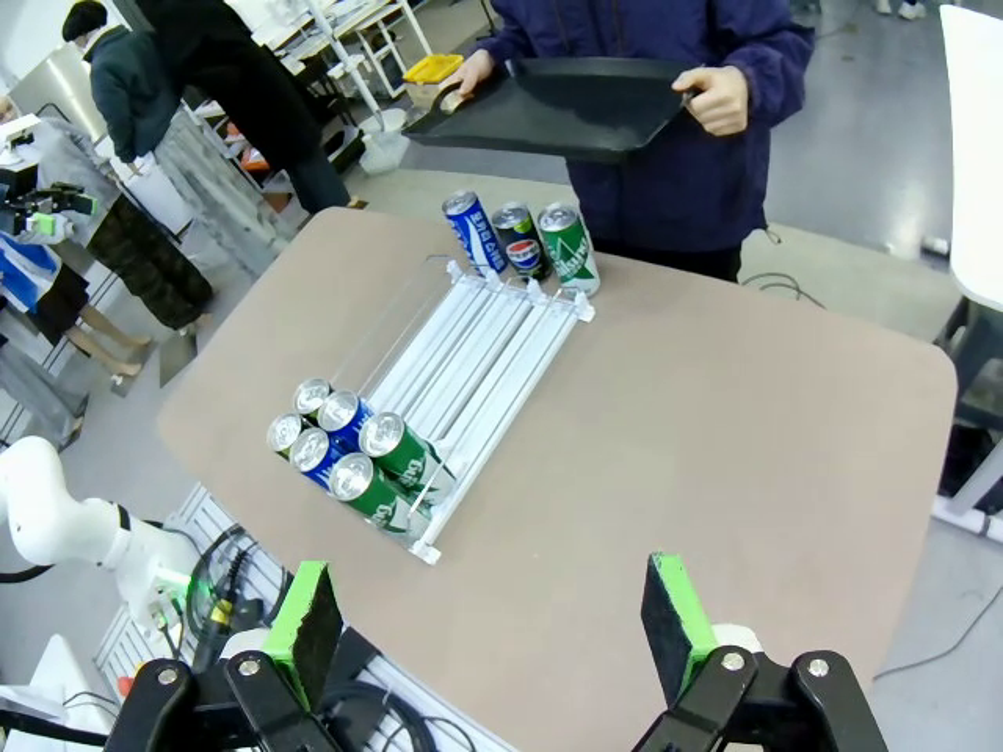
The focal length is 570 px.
The breadth of the green can at (398, 450) is about 5 centimeters.
Weighing the tray at (572, 108) against the green can at (398, 450) for camera distance, the nearer is the green can.
